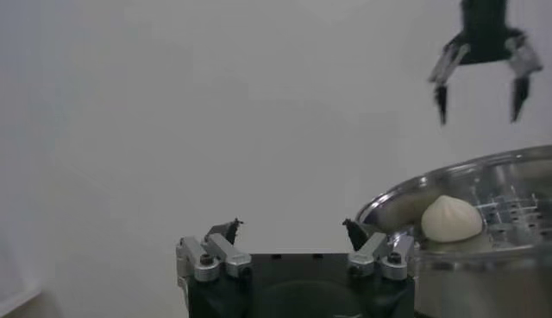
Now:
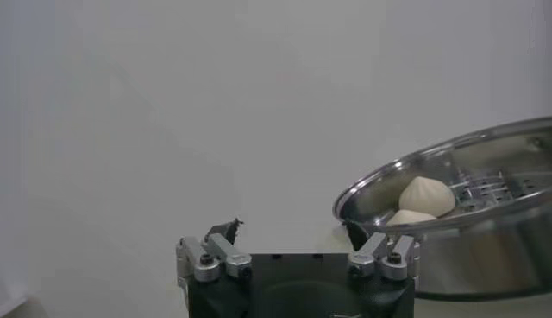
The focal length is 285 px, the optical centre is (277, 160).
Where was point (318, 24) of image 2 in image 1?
[344, 30]
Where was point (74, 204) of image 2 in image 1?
[90, 200]
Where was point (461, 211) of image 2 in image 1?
[488, 236]
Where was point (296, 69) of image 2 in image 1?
[318, 75]
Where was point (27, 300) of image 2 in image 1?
[40, 292]
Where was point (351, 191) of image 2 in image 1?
[373, 205]
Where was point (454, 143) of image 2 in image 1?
[486, 162]
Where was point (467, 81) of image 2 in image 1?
[496, 94]
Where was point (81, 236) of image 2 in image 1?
[95, 232]
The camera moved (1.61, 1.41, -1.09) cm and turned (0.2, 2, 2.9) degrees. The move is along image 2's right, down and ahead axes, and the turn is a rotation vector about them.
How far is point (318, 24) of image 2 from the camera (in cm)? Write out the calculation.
Match in image 1: (344, 30)
Lens distortion: small
Corrected for the turn = (344, 30) rotated by (-0.2, -2, -2.9) degrees = (327, 29)
Parallax in x = 327 - 318 = 9 px, too small to triangulate
Depth: about 58.5 cm
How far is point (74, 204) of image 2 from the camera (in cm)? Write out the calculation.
Match in image 1: (90, 200)
Lens distortion: small
Corrected for the turn = (90, 200) rotated by (-0.2, -2, -2.9) degrees = (78, 212)
Parallax in y = 212 - 204 = 8 px, too small to triangulate
Depth: about 58.4 cm
